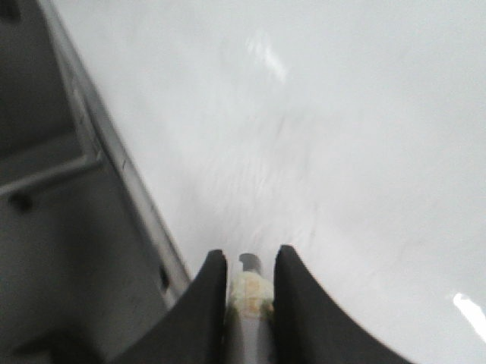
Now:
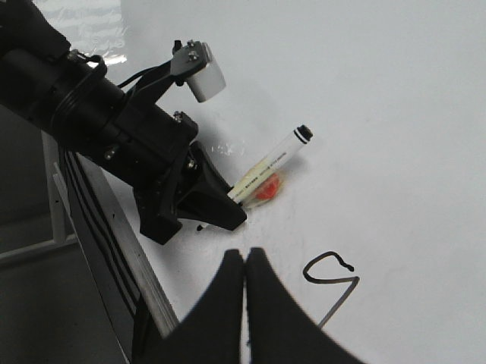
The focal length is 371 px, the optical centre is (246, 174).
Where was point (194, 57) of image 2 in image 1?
moved
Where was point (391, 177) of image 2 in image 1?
[417, 137]
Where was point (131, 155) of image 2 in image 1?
moved
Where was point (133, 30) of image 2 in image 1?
out of view
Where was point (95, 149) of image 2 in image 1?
moved
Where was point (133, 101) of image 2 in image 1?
moved
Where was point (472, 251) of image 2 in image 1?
out of view
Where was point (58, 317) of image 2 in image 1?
[98, 229]
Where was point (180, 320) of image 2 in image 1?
[195, 275]
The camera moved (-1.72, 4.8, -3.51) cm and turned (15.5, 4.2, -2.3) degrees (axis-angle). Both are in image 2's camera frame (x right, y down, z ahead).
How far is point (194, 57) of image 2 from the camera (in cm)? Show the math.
Match in image 1: it moved, so can't triangulate
Depth: about 24.7 cm
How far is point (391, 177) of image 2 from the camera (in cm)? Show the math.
Match in image 1: (417, 137)
Lens distortion: small
With the camera's turn undone = (417, 137) rotated by (-15.5, -4.2, 2.3) degrees = (386, 244)
Shift in y = 244 - 177 = 67 px
Pixels from centre = 244 - 174 = 70 px
Depth = (focal length * move down - pixels from centre * move ahead) / shift = (371 * 4.8 - 70 * (-3.51)) / 67 = (1780.8 - (-245.7)) / 67 = 2026.5 / 67 = 30.2 cm
